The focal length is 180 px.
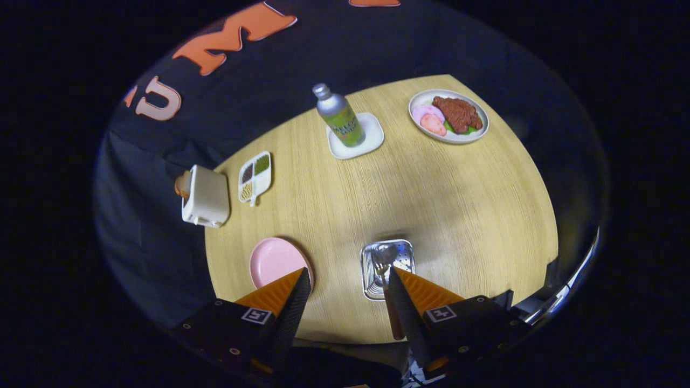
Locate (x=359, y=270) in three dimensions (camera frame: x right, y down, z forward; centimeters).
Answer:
(2.1, 16.3, 33.4)

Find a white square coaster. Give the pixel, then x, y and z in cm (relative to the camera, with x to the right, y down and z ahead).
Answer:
[372, 137], at (5.5, -17.5, 39.7)

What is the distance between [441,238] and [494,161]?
0.746 ft

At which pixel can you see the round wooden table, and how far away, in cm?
(431, 205), 31.8 cm

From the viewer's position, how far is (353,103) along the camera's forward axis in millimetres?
454

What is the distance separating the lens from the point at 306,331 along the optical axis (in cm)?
32.7

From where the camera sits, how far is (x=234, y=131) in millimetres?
580

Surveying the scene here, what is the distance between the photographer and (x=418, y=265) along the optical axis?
0.297 m

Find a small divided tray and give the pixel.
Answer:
(255, 177)

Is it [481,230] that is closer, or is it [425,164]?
[481,230]

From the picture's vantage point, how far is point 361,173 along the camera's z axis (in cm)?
38.4

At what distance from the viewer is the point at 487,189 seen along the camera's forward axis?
0.278 m

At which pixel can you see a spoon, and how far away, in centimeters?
(386, 252), 30.0 centimeters

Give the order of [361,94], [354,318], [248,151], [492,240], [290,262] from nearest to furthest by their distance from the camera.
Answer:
[492,240] < [354,318] < [290,262] < [361,94] < [248,151]

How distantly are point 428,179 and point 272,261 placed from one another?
43.1 centimetres

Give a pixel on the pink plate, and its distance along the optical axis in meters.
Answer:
(275, 261), 0.399 meters

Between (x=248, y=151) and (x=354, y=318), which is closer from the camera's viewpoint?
(x=354, y=318)

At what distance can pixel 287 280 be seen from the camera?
117mm

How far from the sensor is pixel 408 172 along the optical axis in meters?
0.348

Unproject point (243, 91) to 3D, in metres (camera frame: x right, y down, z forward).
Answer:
(-0.348, -0.412, 0.389)

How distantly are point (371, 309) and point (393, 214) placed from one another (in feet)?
0.765

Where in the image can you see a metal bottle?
[339,116]

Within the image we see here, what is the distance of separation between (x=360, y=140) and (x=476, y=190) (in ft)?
0.916
